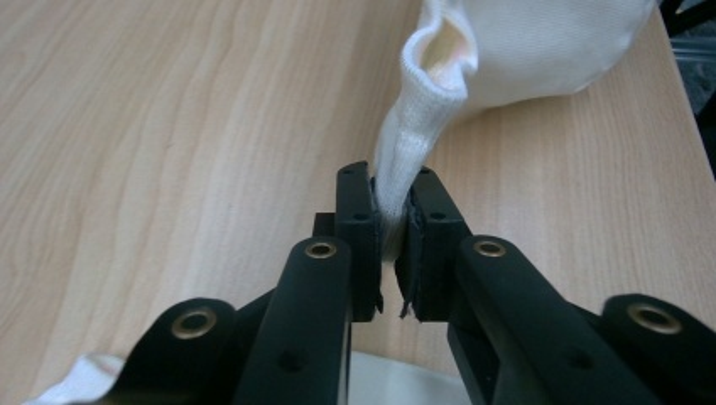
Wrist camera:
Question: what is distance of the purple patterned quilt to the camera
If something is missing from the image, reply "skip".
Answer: skip

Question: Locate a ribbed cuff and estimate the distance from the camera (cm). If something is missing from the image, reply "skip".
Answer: 406,152, 9.2cm

